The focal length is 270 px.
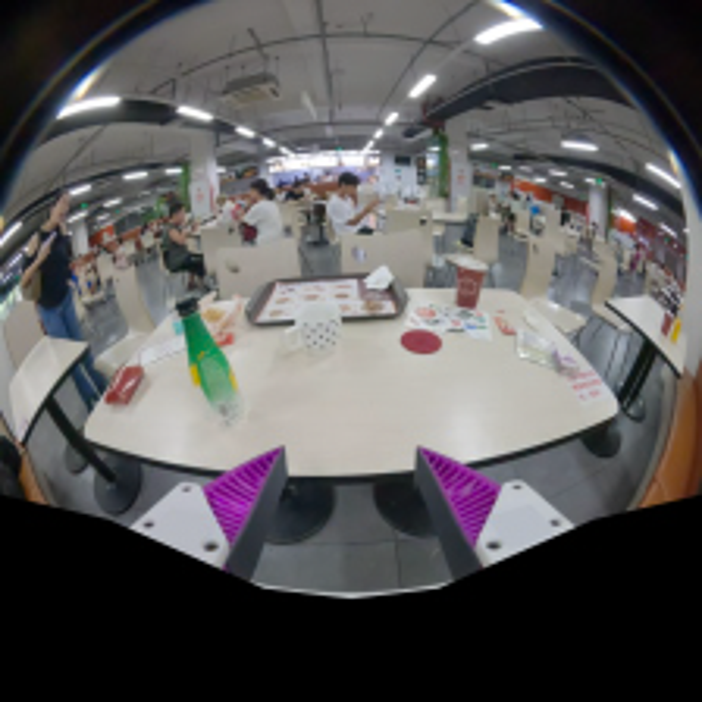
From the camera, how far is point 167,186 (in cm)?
546.1

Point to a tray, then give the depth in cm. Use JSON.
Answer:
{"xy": [293, 296], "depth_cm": 79.2}

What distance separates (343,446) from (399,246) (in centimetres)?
85.3

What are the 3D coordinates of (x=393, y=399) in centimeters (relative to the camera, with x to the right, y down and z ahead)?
(6.6, 8.2, 44.2)

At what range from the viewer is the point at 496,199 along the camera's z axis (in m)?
4.84

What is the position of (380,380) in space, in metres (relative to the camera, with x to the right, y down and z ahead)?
(0.049, 0.055, 0.480)

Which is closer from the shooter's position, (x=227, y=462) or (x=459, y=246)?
(x=227, y=462)

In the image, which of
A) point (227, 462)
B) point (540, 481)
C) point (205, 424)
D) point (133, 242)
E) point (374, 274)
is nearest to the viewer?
point (227, 462)

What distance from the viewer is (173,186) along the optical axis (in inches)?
217.17

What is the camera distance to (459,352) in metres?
0.54

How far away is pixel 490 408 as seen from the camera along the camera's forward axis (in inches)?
15.99

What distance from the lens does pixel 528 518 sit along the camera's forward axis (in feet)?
0.21

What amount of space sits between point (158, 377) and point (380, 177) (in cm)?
779.4

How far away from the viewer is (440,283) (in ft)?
9.49

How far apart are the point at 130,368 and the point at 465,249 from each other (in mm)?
2663

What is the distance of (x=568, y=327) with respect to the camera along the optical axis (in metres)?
1.21

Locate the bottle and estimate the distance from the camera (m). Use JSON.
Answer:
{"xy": [208, 361], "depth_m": 0.324}

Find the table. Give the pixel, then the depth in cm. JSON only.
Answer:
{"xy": [330, 402], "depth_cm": 44.0}

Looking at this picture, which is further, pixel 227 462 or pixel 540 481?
pixel 540 481

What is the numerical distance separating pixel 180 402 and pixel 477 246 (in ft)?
6.97
